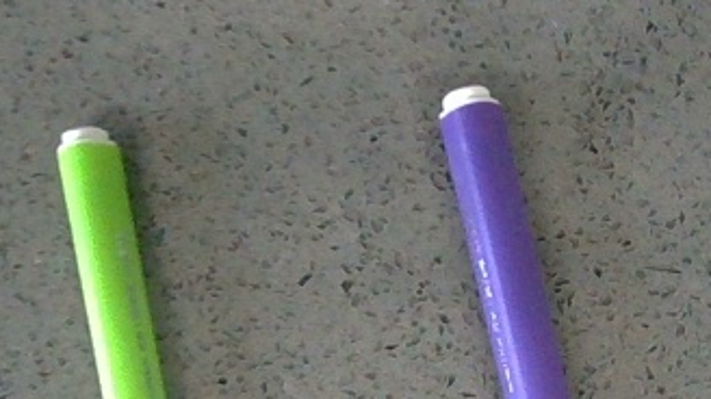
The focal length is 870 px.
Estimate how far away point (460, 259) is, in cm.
21.6
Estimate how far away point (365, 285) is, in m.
0.22
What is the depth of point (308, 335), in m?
0.22
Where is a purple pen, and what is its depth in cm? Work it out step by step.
Pixel: (508, 272)
Endpoints: (498, 370), (559, 356)
Size in pixels = sqrt((559 - 498)**2 + (370 - 356)**2) = 63 px
Physical size ~ 1.5 cm
Depth = focal length * physical size / size in pixels = 870 * 1.5 / 63 = 20.7 cm
